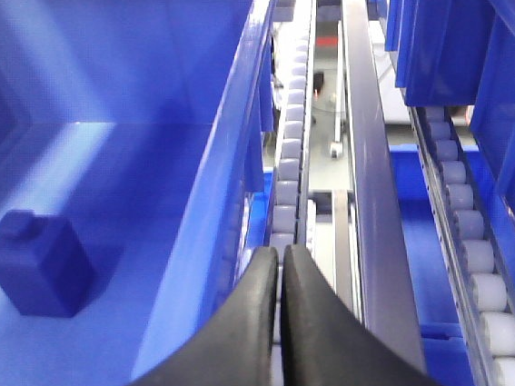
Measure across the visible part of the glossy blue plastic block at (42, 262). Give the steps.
Real span: about 8.0 cm
Endpoints: (42, 216), (42, 315)
Apparent span = 315 - 216 = 99 px
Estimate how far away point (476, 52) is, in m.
0.480
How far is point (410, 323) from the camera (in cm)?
31.5
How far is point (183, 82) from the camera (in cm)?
50.9
